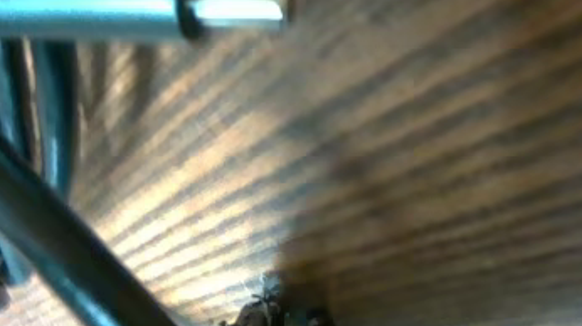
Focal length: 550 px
(1) In this picture, how far from the camera is point (162, 175) in centimeters?
Solution: The depth is 9.5 cm.
(2) Let me know the depth of point (571, 261). (Unit: centimeters)
Solution: 6.6 cm, roughly.
(3) For the log: distance between point (343, 256) and point (360, 200) in centimeters?
Solution: I get 1.2 cm.
(4) What is the depth value of point (253, 15) in centimeters?
Solution: 5.0 cm or so.
(5) Estimate depth: point (466, 177). (Unit: centimeters)
Solution: The camera is 6.6 cm from point (466, 177).
